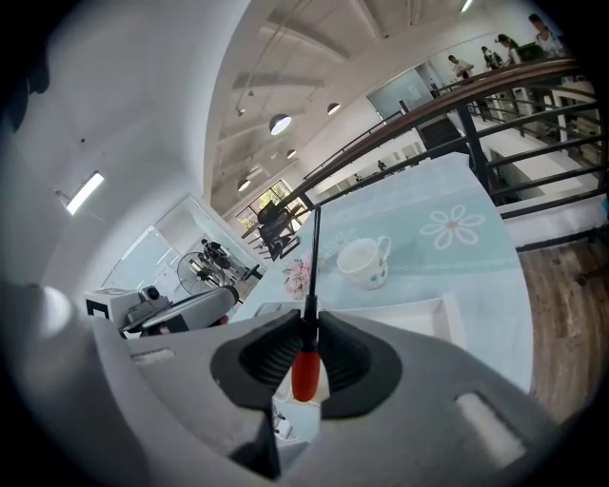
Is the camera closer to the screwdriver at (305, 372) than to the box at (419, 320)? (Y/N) Y
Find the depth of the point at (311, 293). approximately 11.0 centimetres
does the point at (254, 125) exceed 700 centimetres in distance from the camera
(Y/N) N
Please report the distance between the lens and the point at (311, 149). approximately 587.0 centimetres
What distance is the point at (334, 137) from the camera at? approximately 538.2 centimetres
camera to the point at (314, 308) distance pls approximately 10.6 centimetres
